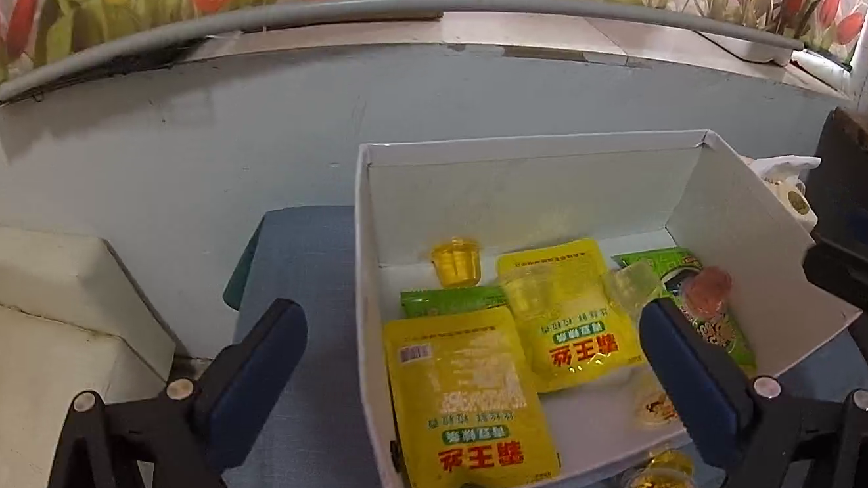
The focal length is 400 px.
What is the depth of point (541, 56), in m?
0.395
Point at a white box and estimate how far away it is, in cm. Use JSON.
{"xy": [675, 188], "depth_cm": 34.1}
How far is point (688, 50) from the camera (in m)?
0.471
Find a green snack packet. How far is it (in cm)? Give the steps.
Position in the image: (449, 300)
Edge pixels: (402, 305), (505, 295)
Apparent span = √((505 − 402)² + (305 − 295)²) = 103 px
Physical span ≈ 7.7 cm
Distance = focal length × physical span ÷ apparent span = 400 × 7.7 ÷ 103 = 29.9 cm
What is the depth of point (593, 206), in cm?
32.7
